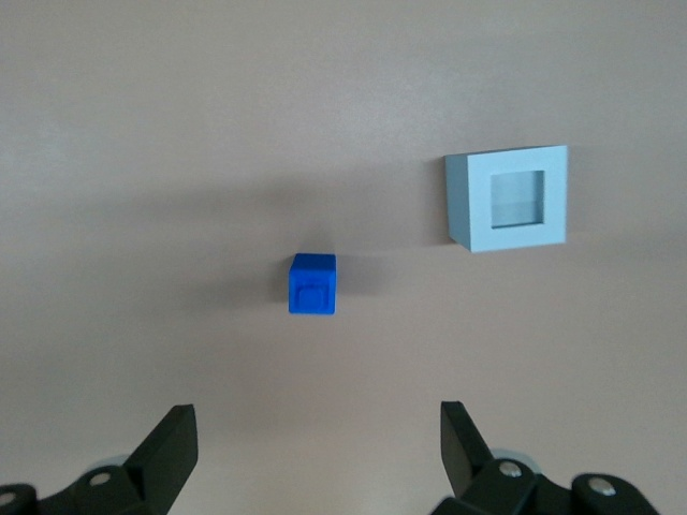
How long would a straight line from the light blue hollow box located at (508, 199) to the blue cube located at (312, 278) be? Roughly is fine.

about 0.20 meters

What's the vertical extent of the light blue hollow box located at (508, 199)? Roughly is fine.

about 0.08 meters

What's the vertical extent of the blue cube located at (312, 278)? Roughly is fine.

about 0.08 meters

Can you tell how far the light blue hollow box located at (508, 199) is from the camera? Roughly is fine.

about 0.39 meters

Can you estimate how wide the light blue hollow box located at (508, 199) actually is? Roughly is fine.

about 0.11 meters

